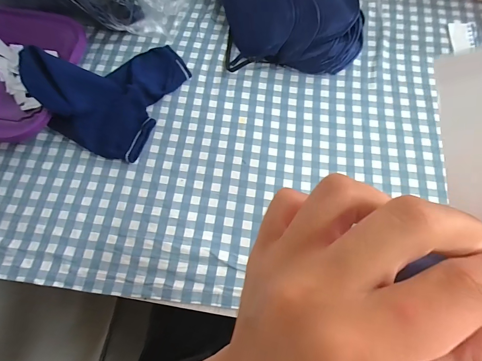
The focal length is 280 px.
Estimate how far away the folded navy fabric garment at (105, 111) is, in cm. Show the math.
Opposite edges: (19, 73), (191, 74)
Physical span ≈ 20.0 cm
Span in the image = √((191 − 19)² + (74 − 73)²) = 172 px
Distance = focal length × physical span ÷ span in the image = 280 × 20.0 ÷ 172 = 32.6 cm
